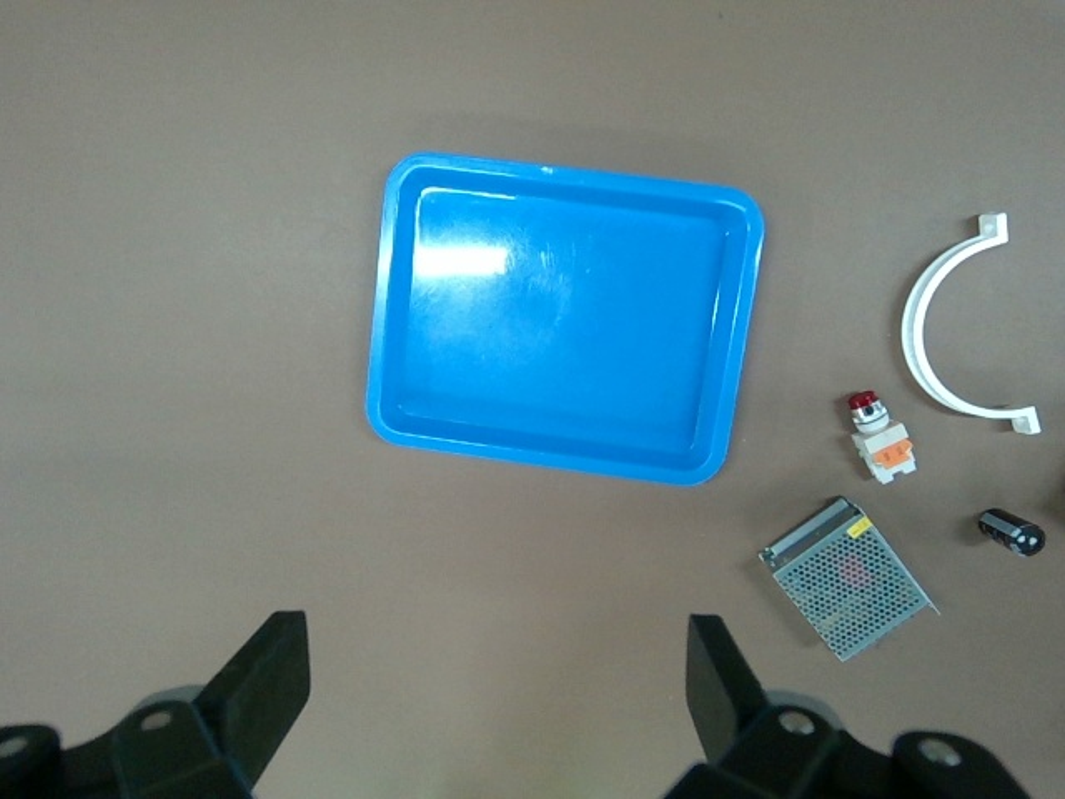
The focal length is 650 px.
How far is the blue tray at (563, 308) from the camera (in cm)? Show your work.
Real size: about 33.0 cm
Edge pixels: (376, 292), (744, 341)
Size in the image = sqrt((744 - 376)^2 + (341 - 292)^2) = 371 px
Distance = focal length * real size / size in the image = 650 * 33.0 / 371 = 57.8 cm
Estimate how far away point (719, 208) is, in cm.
55.5
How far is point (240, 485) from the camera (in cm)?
64.4
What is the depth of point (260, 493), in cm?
64.5
